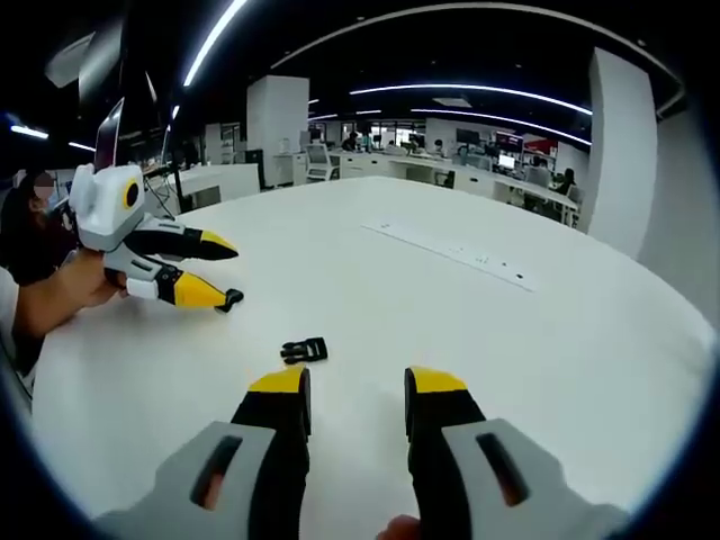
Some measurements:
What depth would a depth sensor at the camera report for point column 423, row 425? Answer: 0.07 meters
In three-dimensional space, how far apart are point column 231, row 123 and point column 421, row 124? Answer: 4.43 meters
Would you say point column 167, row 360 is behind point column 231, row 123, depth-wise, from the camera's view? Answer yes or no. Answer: No
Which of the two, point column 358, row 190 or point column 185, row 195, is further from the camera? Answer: Point column 185, row 195
